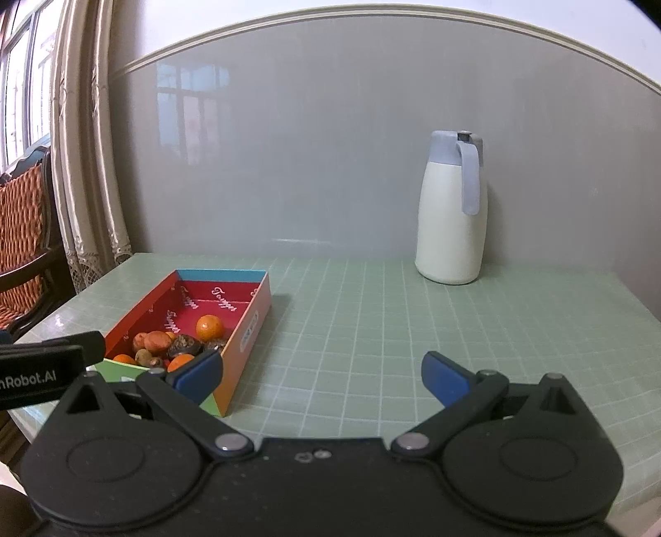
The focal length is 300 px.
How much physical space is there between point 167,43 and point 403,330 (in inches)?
33.25

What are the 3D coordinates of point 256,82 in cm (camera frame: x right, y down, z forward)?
(-14.1, -41.8, 53.7)

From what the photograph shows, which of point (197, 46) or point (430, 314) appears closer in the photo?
point (430, 314)

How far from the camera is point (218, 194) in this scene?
66.3cm

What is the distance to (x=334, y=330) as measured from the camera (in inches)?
16.23

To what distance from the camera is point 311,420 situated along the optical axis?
0.275 metres

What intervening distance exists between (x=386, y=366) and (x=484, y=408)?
11.15 inches

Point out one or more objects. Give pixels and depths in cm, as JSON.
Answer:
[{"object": "green gridded table", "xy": [371, 329], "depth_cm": 40.9}]

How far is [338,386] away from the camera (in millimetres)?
317

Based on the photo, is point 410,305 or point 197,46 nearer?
point 410,305

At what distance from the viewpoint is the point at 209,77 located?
21.48 inches

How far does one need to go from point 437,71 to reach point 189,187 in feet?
2.002

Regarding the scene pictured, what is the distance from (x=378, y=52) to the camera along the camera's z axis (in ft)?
1.528

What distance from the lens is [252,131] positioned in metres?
0.586

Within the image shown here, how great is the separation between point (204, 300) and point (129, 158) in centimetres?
53.0

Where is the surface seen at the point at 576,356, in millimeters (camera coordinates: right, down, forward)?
(344, 101, 304)

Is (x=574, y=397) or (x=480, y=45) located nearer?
(x=574, y=397)

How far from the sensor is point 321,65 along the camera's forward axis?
499 millimetres
